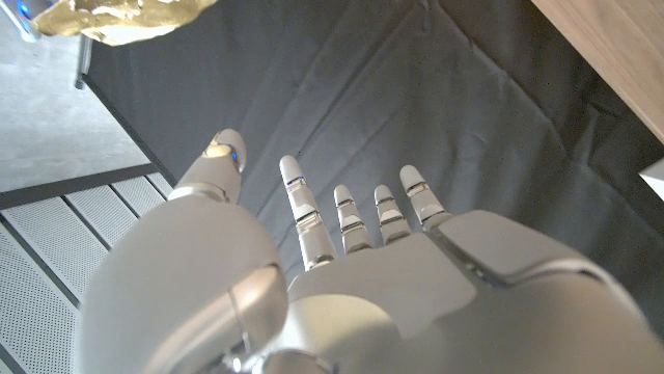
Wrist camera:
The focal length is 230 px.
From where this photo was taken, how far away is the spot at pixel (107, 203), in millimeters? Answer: ~1199 mm
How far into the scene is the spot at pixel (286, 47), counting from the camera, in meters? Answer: ~0.492 m
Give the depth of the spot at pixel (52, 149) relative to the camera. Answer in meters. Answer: ~0.985 m
